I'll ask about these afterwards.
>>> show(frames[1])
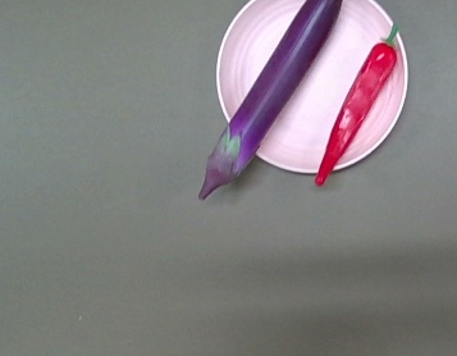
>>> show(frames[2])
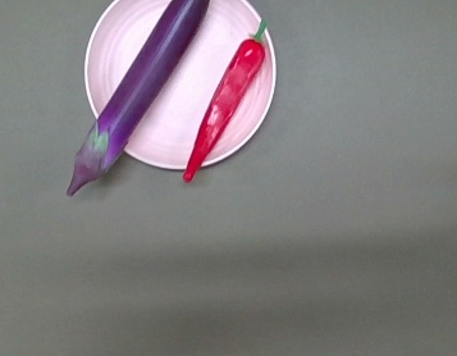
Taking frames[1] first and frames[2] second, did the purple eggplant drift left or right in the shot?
left
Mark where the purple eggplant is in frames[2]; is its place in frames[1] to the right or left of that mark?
right
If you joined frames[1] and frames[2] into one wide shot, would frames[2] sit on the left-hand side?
no
